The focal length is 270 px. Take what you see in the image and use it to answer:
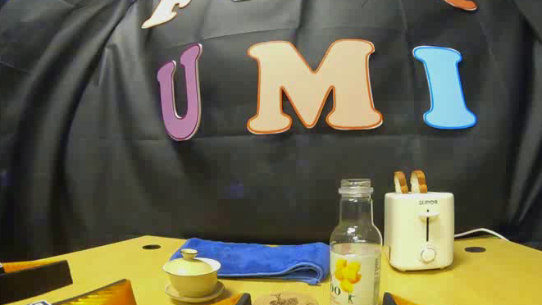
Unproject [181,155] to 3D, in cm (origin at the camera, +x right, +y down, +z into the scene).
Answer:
(-29.6, 0.4, 82.6)

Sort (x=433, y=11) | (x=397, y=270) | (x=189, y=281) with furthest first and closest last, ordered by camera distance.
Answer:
1. (x=433, y=11)
2. (x=397, y=270)
3. (x=189, y=281)

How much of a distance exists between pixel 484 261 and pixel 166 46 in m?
1.26

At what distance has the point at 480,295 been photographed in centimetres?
23.8

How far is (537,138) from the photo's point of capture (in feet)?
1.61

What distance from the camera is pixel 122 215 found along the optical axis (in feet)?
2.54

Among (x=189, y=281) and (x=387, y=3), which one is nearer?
(x=189, y=281)

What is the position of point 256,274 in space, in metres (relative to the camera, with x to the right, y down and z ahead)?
(-0.036, 0.254, 0.438)

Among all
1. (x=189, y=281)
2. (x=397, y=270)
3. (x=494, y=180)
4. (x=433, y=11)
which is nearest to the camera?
(x=189, y=281)

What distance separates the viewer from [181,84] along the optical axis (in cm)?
84.0

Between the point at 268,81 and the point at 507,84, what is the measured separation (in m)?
0.78

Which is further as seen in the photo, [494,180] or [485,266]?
[494,180]

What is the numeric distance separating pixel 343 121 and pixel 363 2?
0.55 meters

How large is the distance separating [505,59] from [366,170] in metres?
0.70

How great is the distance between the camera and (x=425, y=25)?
2.263 feet

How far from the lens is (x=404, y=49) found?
0.69 m

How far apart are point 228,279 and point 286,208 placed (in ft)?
1.13

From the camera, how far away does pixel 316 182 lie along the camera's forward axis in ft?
2.35

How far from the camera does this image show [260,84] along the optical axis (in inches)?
30.61

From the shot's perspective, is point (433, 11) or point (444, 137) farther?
point (433, 11)

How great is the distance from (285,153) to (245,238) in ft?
1.09

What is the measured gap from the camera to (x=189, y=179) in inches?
32.27

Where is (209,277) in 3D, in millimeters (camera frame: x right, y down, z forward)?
(-100, 203, 340)
